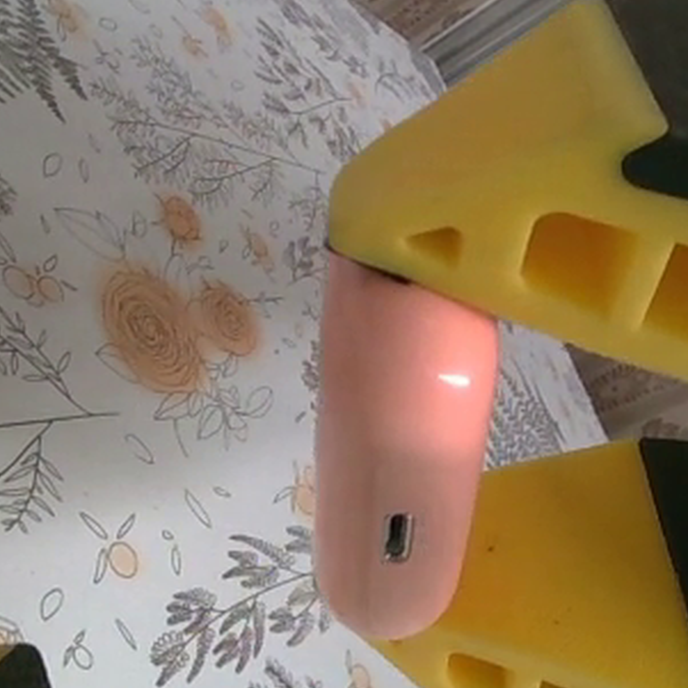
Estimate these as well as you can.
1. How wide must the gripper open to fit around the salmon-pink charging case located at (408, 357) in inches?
0.8 in
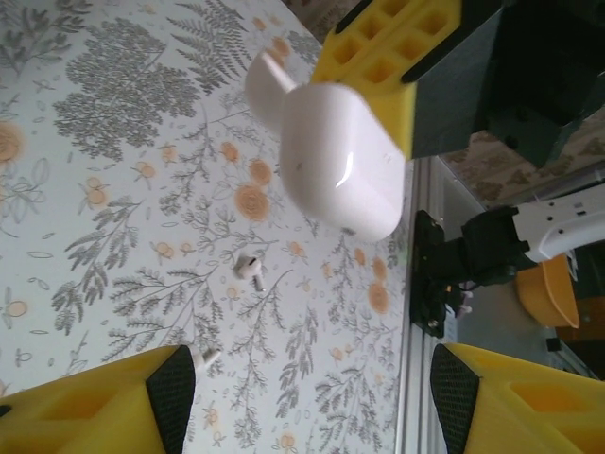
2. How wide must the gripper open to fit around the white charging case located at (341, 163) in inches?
1.2 in
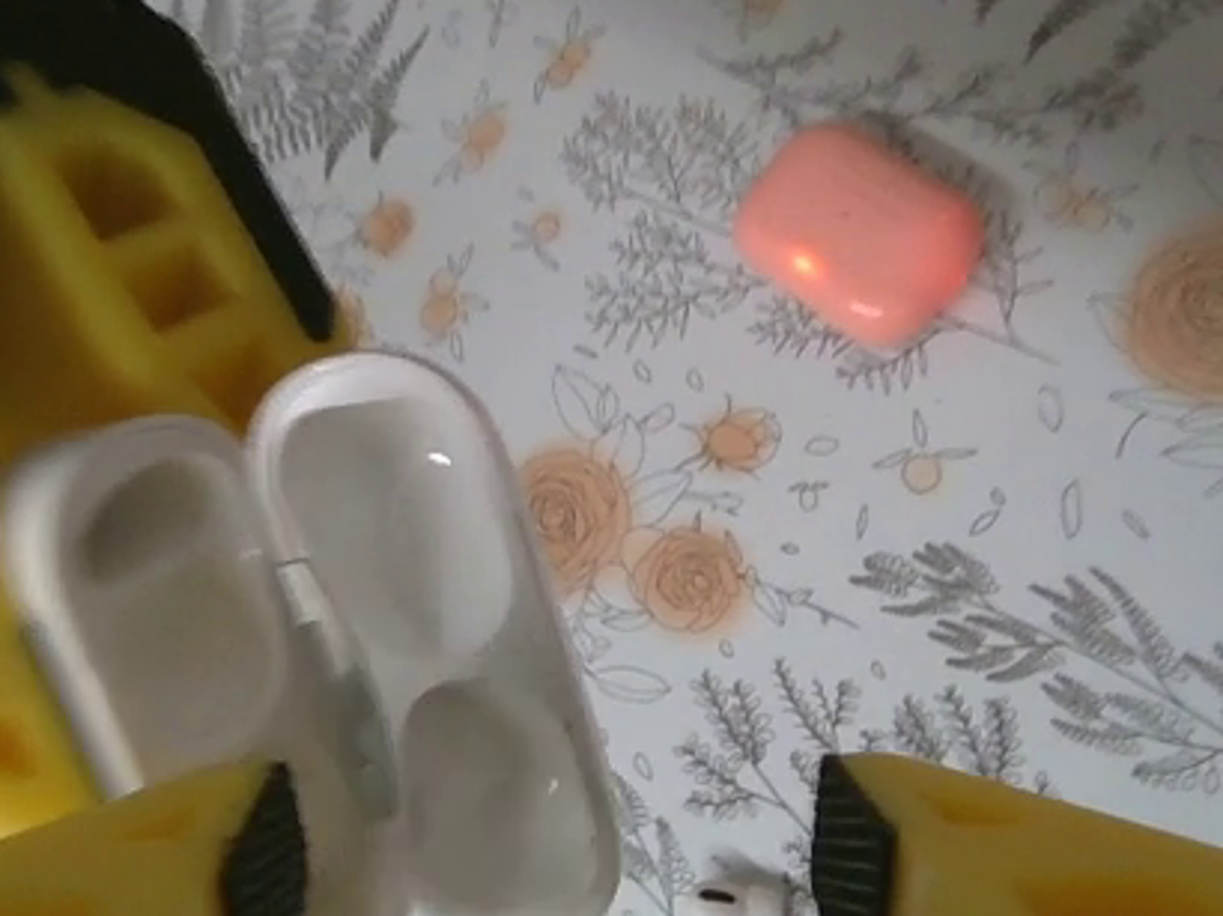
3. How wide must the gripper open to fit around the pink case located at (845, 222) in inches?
2.3 in
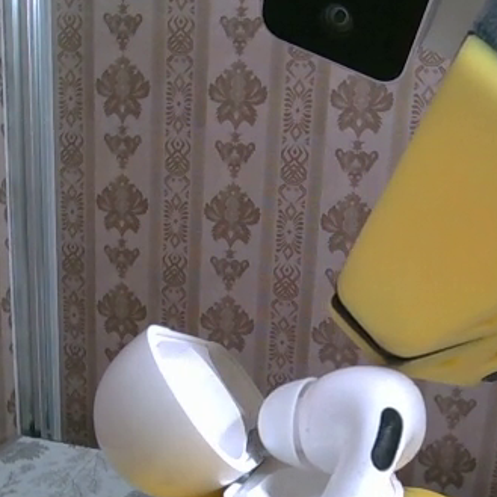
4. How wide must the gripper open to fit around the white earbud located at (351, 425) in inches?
0.8 in
